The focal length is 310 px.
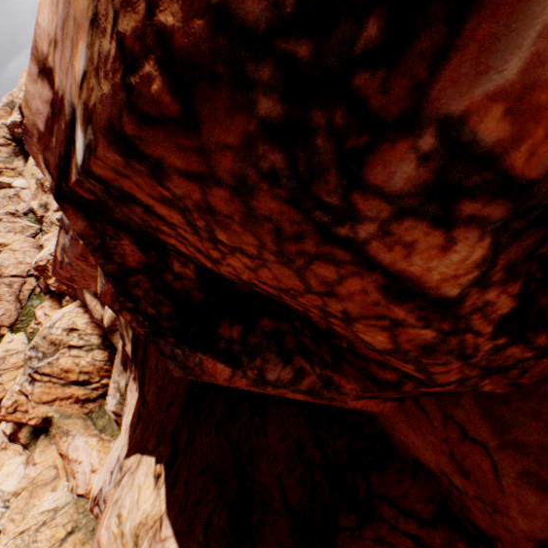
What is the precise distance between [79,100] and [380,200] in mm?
3324

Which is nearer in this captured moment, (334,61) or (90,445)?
(334,61)

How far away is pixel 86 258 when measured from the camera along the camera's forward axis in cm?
875

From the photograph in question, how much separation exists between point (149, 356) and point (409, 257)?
50.9 feet

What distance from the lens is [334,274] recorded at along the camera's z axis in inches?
118

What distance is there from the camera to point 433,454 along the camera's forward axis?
5.48 metres

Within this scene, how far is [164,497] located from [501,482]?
9.53 metres

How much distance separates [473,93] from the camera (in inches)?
71.7

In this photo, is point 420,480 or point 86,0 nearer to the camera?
point 86,0

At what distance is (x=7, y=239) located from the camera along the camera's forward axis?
138ft

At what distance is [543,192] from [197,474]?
10835 mm

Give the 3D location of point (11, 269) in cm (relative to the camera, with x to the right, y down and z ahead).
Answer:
(-3354, -74, 4108)

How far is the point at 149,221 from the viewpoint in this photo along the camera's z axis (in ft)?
13.5

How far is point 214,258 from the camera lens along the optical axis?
13.9 ft

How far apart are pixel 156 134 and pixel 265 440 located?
29.2ft

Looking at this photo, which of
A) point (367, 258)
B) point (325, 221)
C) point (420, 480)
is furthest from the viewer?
point (420, 480)

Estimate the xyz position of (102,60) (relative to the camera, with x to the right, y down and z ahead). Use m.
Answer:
(-1.49, -1.86, 2.69)

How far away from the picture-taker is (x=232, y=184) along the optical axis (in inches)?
98.8

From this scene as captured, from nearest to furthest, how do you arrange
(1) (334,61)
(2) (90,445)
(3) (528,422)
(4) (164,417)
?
(1) (334,61) < (3) (528,422) < (4) (164,417) < (2) (90,445)

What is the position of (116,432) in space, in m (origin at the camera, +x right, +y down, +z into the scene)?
(-14.62, 14.70, 30.21)

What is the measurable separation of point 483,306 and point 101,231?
526cm

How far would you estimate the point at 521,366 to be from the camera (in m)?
3.85

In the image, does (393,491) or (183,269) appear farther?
(393,491)
